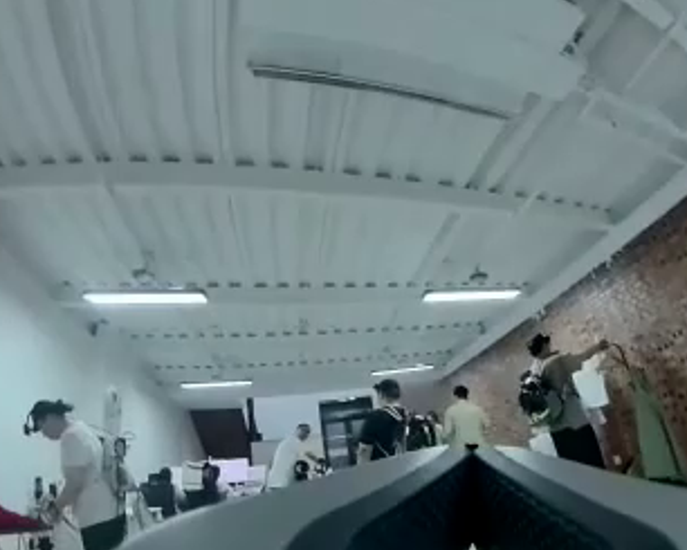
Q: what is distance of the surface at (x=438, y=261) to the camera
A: Roughly 350 centimeters
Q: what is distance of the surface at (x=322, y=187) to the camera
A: Roughly 236 centimeters
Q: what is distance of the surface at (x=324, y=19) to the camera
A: Roughly 124 centimeters
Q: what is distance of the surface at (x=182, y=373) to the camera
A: Roughly 560 centimeters
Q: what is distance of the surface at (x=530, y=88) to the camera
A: Roughly 140 centimeters
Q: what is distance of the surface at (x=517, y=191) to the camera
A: Roughly 255 centimeters
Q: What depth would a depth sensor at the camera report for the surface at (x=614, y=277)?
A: Roughly 272 centimeters
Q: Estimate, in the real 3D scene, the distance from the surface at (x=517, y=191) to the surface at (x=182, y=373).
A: Roughly 559 centimeters
